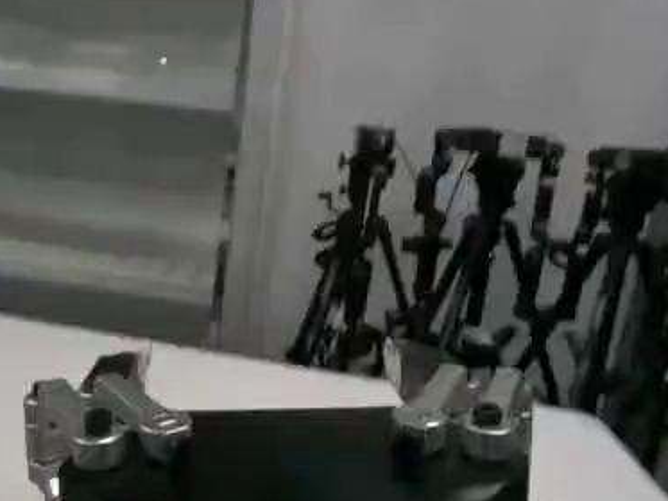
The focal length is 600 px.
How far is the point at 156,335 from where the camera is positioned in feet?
4.760

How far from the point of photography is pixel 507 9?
1574 millimetres

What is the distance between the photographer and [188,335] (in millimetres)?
1447

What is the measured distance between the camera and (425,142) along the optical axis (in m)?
1.614

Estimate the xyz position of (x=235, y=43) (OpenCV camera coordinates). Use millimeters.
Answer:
(-240, -501, 1406)

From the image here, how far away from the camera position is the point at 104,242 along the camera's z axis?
4.259ft

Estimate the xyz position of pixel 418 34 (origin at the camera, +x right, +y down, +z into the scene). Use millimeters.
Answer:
(216, -564, 1570)

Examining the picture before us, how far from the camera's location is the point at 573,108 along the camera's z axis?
163.5 centimetres

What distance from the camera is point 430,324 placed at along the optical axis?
1.267m

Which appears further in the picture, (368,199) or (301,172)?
(301,172)

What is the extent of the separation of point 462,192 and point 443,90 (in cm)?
31.7

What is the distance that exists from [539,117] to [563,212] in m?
0.258

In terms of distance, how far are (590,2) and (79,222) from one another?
1415 millimetres

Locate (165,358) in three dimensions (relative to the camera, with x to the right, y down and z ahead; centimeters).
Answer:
(-17.4, 11.2, 59.9)

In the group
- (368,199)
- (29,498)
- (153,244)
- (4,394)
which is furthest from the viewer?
(153,244)

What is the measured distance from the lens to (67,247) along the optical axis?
1.224 m

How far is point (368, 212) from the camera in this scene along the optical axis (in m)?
1.126

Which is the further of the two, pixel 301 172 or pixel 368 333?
pixel 301 172

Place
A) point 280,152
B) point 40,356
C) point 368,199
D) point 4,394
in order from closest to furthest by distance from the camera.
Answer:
point 4,394
point 40,356
point 368,199
point 280,152

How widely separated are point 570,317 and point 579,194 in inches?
15.48

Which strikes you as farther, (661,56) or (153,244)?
(661,56)

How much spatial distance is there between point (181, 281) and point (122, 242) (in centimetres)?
31.3

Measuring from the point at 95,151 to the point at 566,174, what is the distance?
4.031ft
